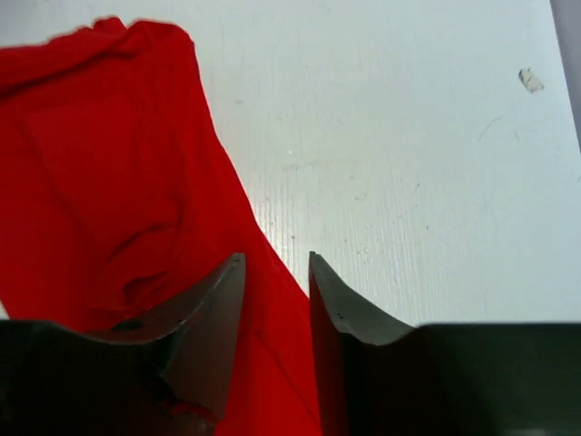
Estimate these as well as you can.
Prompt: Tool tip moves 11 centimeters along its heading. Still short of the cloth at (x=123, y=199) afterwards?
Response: no

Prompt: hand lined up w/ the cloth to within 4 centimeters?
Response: no

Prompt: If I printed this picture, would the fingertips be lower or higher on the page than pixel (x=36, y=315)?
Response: higher

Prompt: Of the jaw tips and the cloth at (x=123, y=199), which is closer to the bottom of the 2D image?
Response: the jaw tips

